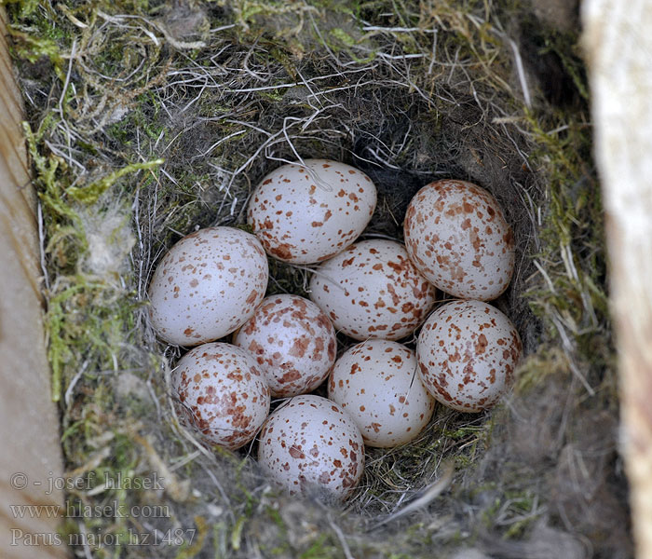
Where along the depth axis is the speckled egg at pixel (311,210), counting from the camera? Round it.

5 in

